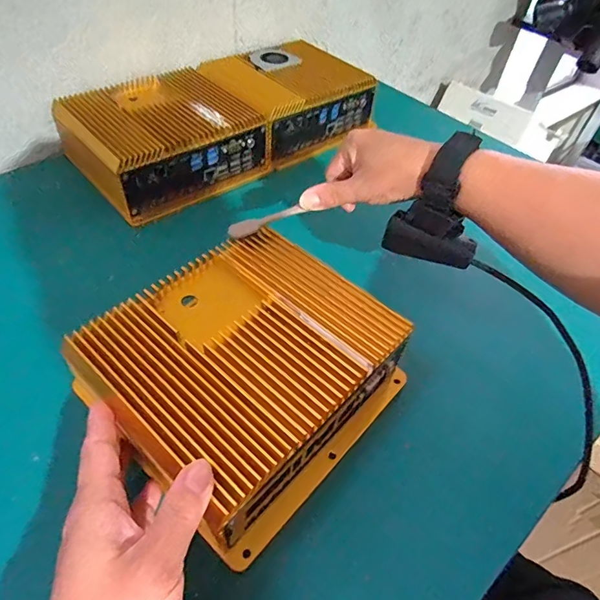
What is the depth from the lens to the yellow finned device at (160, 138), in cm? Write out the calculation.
Edges: (80, 171), (260, 114)
True span parallel to the image plane ≈ 21.7 cm
Span in the image = sqrt((260 - 80)^2 + (171 - 114)^2) = 189 px
Focal length ≈ 440 px
Distance = focal length * true span / span in the image = 440 * 21.7 / 189 = 50.5 cm
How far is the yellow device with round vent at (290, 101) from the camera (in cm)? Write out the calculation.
Edges: (198, 66), (370, 119)
True span parallel to the image plane ≈ 24.3 cm
Span in the image = sqrt((370 - 198)^2 + (119 - 66)^2) = 180 px
Distance = focal length * true span / span in the image = 440 * 24.3 / 180 = 59.4 cm
